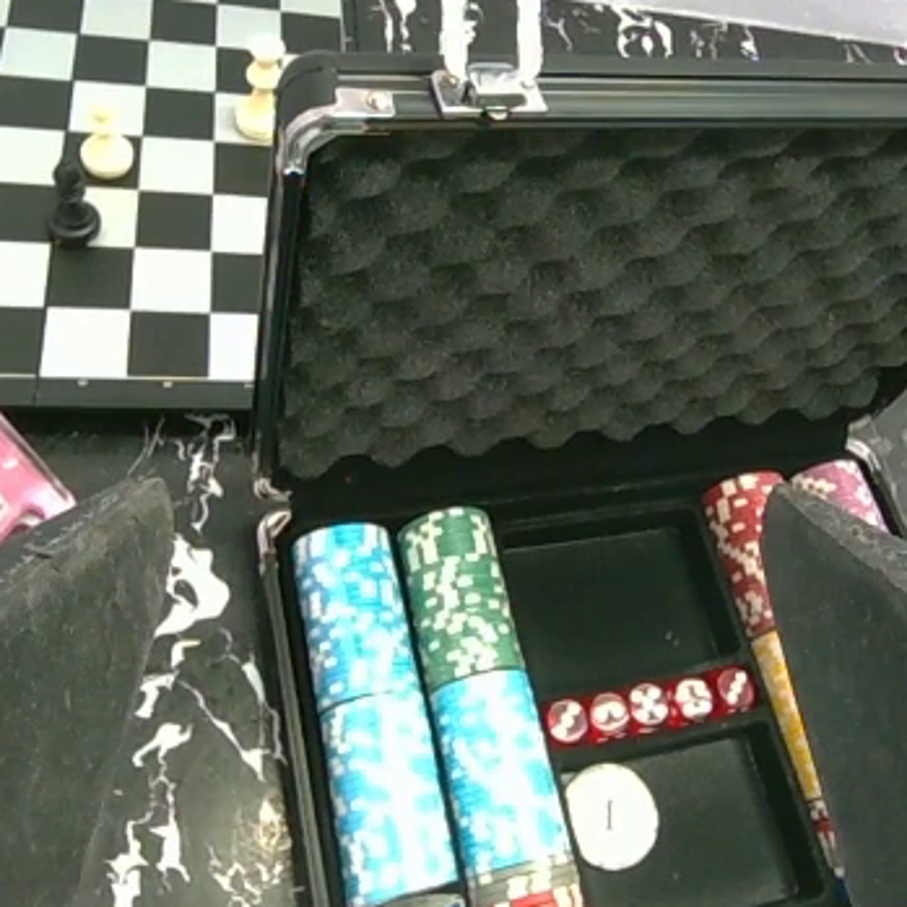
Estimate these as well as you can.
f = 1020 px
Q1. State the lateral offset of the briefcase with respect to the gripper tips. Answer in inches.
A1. right 1.7

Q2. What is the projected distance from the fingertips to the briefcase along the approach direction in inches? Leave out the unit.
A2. 6.9

